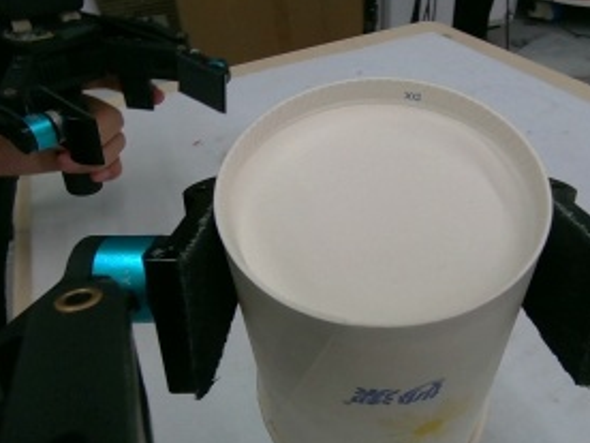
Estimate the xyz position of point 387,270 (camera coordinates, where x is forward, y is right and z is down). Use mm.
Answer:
(80, 16, 9)

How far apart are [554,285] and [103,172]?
29.8cm

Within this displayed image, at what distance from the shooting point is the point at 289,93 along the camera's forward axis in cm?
50.6

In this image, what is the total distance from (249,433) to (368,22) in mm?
2048

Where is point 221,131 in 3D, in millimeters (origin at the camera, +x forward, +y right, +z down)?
(456, -69, -86)

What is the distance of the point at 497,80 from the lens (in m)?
0.490

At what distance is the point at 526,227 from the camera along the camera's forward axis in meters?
0.081

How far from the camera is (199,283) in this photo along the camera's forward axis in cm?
8.3

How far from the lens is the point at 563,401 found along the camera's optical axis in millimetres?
211

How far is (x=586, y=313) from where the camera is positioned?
2.98 inches

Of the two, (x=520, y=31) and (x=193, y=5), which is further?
(x=520, y=31)

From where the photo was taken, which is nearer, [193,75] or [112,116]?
[193,75]

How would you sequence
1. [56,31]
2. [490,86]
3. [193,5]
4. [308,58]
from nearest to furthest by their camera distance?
1. [56,31]
2. [490,86]
3. [308,58]
4. [193,5]

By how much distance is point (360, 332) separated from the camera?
71mm

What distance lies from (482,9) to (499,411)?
1381 millimetres

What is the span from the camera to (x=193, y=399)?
0.240m

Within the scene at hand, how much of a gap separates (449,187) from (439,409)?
0.044 meters

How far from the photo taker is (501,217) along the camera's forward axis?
0.083 metres

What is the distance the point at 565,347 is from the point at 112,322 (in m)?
0.079

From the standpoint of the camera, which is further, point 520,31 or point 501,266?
point 520,31

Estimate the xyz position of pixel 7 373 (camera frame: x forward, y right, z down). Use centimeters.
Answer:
(7.0, -4.1, 2.2)

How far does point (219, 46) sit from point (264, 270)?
1.878 m

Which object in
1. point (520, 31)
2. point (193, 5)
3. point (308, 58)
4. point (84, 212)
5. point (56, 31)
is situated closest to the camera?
point (56, 31)
